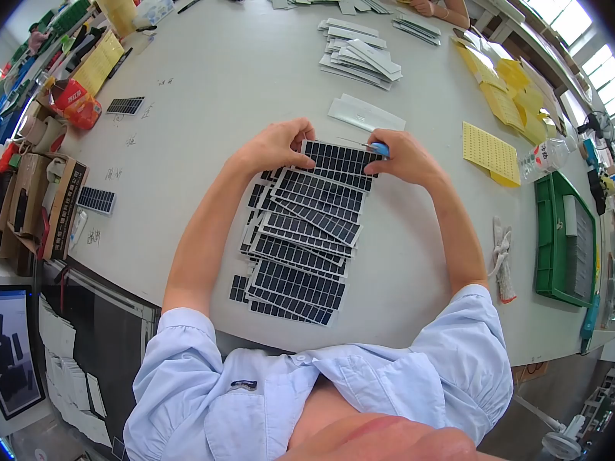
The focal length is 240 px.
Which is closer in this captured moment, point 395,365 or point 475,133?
point 395,365

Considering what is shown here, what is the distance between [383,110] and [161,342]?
0.504 metres

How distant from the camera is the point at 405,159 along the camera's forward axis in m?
0.307

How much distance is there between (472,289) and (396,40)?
58.7 centimetres

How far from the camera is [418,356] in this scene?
0.610 ft

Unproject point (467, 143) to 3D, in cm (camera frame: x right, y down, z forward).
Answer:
(35.9, -19.6, 41.5)

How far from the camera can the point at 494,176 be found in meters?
0.399

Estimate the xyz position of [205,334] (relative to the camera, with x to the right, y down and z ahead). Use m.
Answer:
(-0.115, 0.118, 0.232)

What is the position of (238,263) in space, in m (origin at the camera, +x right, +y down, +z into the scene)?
(-0.106, 0.050, 0.351)

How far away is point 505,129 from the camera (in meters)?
0.436

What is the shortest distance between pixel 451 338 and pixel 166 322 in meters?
0.327

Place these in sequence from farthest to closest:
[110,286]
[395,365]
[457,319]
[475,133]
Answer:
[475,133] > [110,286] > [457,319] > [395,365]

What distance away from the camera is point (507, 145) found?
402 mm

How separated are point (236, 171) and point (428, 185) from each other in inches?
10.32

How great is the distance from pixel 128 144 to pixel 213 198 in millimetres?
297

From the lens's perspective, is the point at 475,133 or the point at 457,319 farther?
the point at 475,133

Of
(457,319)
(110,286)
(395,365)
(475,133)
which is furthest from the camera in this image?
(475,133)

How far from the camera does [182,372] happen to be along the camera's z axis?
0.539ft

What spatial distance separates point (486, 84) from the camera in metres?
0.430

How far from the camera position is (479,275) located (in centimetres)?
30.8

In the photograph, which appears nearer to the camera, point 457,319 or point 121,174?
point 457,319

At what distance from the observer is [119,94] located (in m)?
0.367

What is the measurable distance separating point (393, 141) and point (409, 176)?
0.183 feet
